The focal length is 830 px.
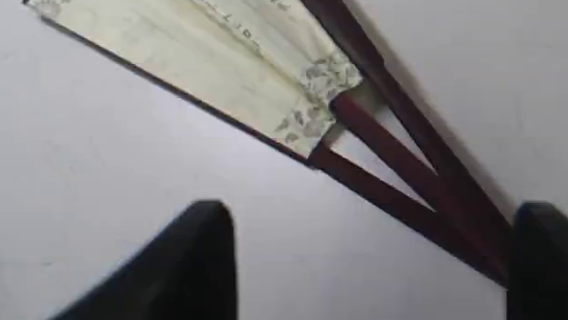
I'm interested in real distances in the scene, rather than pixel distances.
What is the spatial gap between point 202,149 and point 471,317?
0.496ft

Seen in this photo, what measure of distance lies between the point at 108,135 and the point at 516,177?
0.207 meters

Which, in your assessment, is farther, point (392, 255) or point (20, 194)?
point (20, 194)

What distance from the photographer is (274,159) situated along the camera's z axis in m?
0.395

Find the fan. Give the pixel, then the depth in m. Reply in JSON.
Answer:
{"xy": [207, 16], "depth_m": 0.435}

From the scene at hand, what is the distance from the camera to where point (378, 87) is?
0.371 meters

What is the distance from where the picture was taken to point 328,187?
0.380m

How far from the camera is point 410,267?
355 mm

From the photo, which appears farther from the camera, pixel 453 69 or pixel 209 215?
pixel 453 69

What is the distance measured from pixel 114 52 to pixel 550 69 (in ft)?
0.736

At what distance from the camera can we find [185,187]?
1.338 feet

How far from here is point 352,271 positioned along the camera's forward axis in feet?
1.195

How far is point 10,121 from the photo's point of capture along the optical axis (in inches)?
18.14

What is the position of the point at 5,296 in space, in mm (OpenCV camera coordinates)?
(-131, 63, 427)

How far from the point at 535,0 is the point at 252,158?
150 millimetres

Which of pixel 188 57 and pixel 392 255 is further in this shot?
pixel 188 57

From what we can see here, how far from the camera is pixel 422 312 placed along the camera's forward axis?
348 millimetres

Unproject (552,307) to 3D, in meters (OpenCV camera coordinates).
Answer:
(0.031, 0.017, 0.096)
